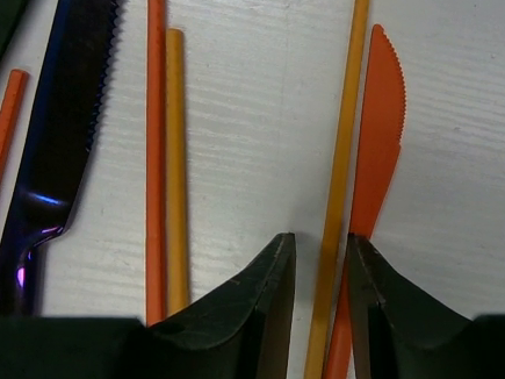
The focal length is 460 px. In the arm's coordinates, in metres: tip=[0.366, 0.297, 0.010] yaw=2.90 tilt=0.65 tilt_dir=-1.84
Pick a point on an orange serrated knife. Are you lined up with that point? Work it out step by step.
Orange serrated knife: pixel (383, 107)
Where the gripper would land, going straight down: (318, 239)
Gap right in the image ≈ 0.021 m
Gap up in the image ≈ 0.044 m
Image right, in the arm's axes = (cos(yaw), sin(yaw)) = (cos(2.90), sin(2.90)) = (-0.971, 0.239)
Image up, in the arm's axes = (-sin(yaw), cos(yaw)) = (-0.239, -0.971)
Move = gap right · image right + gap up · image up = 0.021 · (-0.971, 0.239) + 0.044 · (-0.239, -0.971) = (-0.031, -0.038) m
New position = tip + move = (0.366, 0.297) + (-0.031, -0.038) = (0.335, 0.259) m
Distance to move = √((-0.031)² + (-0.038)²) = 0.049 m
Lined up (within 0.02 m)? 0.049 ≥ 0.02, so no
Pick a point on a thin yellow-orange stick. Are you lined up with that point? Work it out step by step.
Thin yellow-orange stick: pixel (339, 176)
Where the gripper would land, going straight down: (318, 239)
Gap right in the image ≈ 0.007 m
Gap up in the image ≈ 0.022 m
Image right, in the arm's axes = (cos(yaw), sin(yaw)) = (cos(2.90), sin(2.90)) = (-0.971, 0.239)
Image up, in the arm's axes = (-sin(yaw), cos(yaw)) = (-0.239, -0.971)
Move = gap right · image right + gap up · image up = 0.007 · (-0.971, 0.239) + 0.022 · (-0.239, -0.971) = (-0.012, -0.020) m
New position = tip + move = (0.366, 0.297) + (-0.012, -0.020) = (0.354, 0.277) m
Distance to move = √((-0.012)² + (-0.020)²) = 0.023 m
Lined up (within 0.02 m)? 0.023 ≥ 0.02, so no
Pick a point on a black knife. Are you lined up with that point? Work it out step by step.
Black knife: pixel (60, 135)
Where the gripper would land, going straight down: (318, 239)
Gap right in the image ≈ -0.081 m
Gap up in the image ≈ 0.037 m
Image right, in the arm's axes = (cos(yaw), sin(yaw)) = (cos(2.90), sin(2.90)) = (-0.971, 0.239)
Image up, in the arm's axes = (-sin(yaw), cos(yaw)) = (-0.239, -0.971)
Move = gap right · image right + gap up · image up = -0.081 · (-0.971, 0.239) + 0.037 · (-0.239, -0.971) = (0.070, -0.055) m
New position = tip + move = (0.366, 0.297) + (0.070, -0.055) = (0.436, 0.242) m
Distance to move = √(0.070² + (-0.055)²) = 0.089 m
Lined up (within 0.02 m)? 0.089 ≥ 0.02, so no
